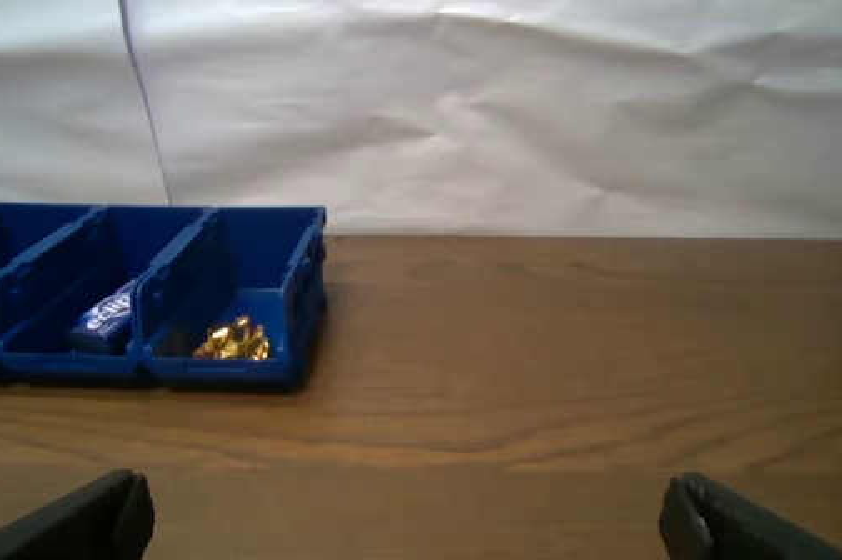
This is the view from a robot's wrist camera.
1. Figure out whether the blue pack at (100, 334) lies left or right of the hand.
The blue pack at (100, 334)? left.
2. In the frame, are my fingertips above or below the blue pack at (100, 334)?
In the frame, the fingertips are below the blue pack at (100, 334).
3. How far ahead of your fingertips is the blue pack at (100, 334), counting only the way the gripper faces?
Approximately 240 millimetres.
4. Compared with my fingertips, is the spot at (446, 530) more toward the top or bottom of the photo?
The spot at (446, 530) is closer to the bottom edge than the fingertips.
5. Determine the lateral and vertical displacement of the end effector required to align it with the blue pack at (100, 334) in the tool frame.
Move the gripper 219 millimetres left and 120 millimetres down.
